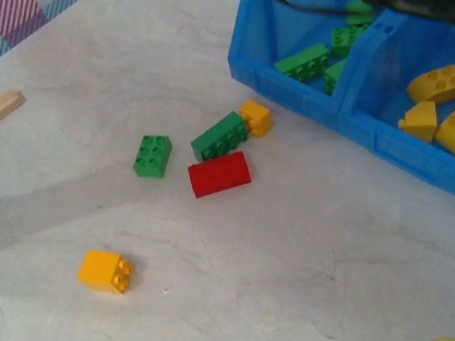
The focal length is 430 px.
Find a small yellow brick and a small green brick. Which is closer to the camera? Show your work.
Small yellow brick: pixel (106, 270), depth ≈ 41.7 cm
Small green brick: pixel (155, 149), depth ≈ 49.9 cm
Depths: 41.7 < 49.9
Closer to the camera: small yellow brick
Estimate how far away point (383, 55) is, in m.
0.401
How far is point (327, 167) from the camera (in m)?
0.461
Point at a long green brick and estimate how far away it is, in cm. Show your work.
Pixel: (304, 65)
Edges: (298, 52), (311, 80)
Span in pixels = √((311 − 298)² + (80 − 52)²) = 31 px
True span ≈ 3.6 cm
Distance from the camera = focal length × true span ÷ span in pixels = 430 × 3.6 ÷ 31 = 49.9 cm
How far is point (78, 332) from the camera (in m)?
0.424
